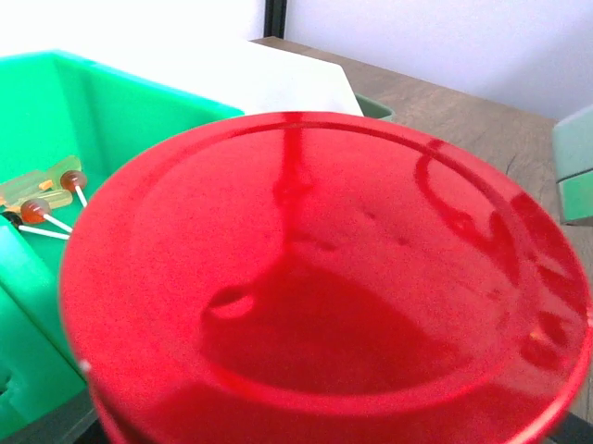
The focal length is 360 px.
Question: Hey, which is nearer the camera, point x=510, y=90 or point x=359, y=37?
Answer: point x=510, y=90

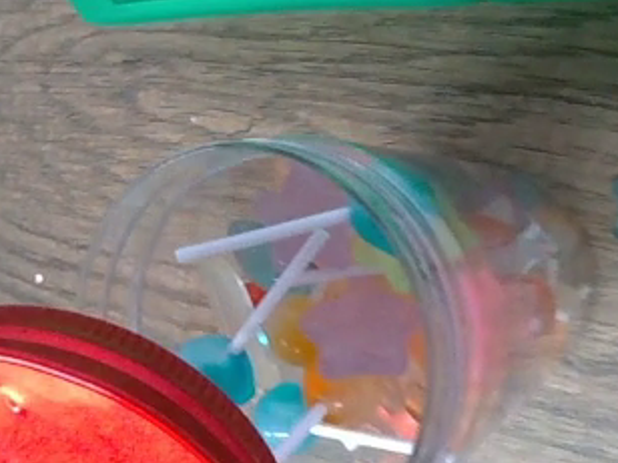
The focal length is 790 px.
Question: Hey, which is nearer the camera, point x=25, y=409 or point x=488, y=173?
Answer: point x=25, y=409

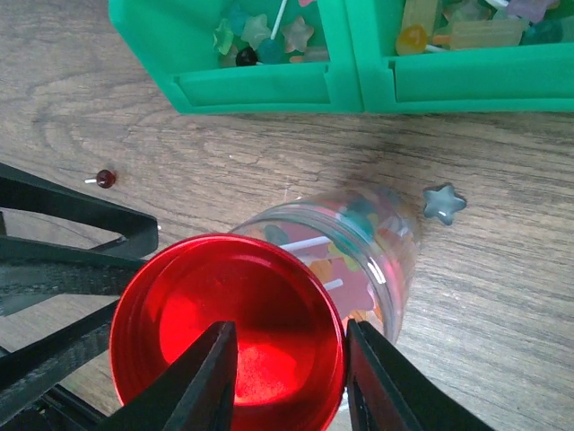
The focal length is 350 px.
Question: Hey, which is nearer the camera, point x=85, y=18 or point x=345, y=142?
Answer: point x=345, y=142

